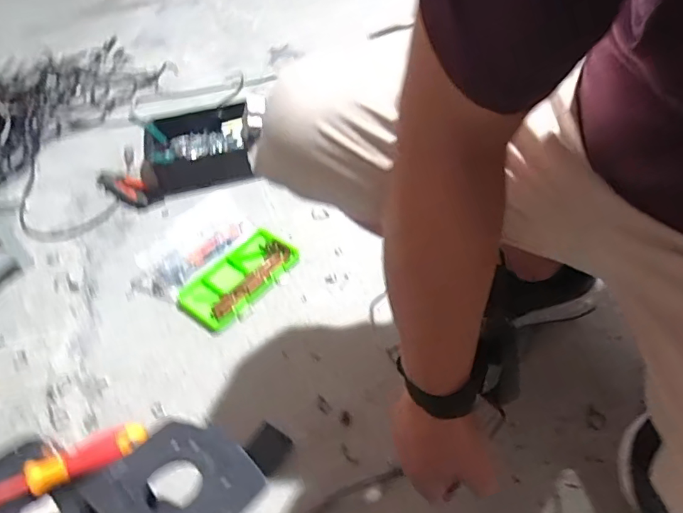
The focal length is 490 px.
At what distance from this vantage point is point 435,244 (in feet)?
1.210

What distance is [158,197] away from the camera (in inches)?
37.82

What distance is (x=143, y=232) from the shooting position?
34.58 inches

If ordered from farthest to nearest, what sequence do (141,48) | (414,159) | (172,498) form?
(141,48) > (172,498) > (414,159)

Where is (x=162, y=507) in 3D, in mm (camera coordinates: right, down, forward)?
(-156, 219, 437)

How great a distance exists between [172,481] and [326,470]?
194 millimetres

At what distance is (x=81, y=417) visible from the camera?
0.668m

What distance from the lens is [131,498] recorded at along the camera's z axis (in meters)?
0.453

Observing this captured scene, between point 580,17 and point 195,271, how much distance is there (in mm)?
712

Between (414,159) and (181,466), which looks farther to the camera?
(181,466)

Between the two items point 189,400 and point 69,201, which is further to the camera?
point 69,201

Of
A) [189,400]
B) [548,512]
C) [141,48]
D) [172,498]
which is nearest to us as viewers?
[172,498]

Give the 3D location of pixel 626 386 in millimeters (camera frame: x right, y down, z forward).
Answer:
(382, 174, 642)

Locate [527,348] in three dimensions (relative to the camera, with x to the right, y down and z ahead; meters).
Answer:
(0.257, 0.127, 0.665)

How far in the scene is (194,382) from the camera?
696 mm

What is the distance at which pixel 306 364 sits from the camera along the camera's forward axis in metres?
0.699

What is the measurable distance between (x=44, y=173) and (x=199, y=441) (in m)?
0.801

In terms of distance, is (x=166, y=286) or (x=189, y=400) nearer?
(x=189, y=400)

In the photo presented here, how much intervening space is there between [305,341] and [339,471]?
19.6 centimetres

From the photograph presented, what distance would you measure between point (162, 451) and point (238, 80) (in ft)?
3.170

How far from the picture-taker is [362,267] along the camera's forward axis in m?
0.806

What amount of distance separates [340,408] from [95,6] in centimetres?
171.6

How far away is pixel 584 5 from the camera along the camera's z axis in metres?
0.225
